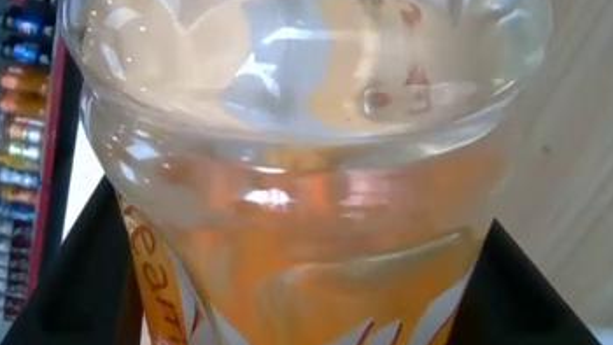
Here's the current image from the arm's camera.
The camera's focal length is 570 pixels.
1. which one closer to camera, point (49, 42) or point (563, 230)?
point (563, 230)
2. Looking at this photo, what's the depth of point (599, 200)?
21.8 cm
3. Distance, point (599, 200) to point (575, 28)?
7.4 cm
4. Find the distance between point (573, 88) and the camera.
24.0 cm
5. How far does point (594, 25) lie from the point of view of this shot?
23.8 cm
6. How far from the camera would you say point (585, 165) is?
22.7 cm
